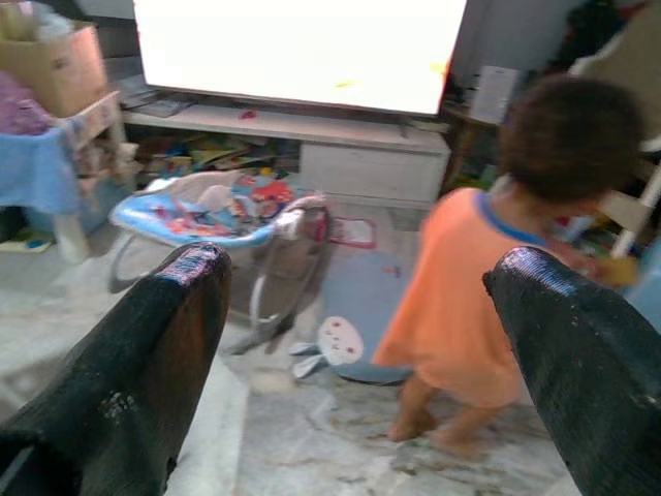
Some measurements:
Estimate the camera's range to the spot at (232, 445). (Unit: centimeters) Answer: 88.2 cm
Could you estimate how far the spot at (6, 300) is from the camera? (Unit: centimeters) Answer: 113.7 cm
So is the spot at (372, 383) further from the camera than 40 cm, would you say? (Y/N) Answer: Y
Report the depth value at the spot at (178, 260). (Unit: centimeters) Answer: 8.5 cm
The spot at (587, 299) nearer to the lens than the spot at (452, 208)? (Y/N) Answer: Y
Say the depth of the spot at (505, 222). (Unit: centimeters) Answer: 57.9 cm
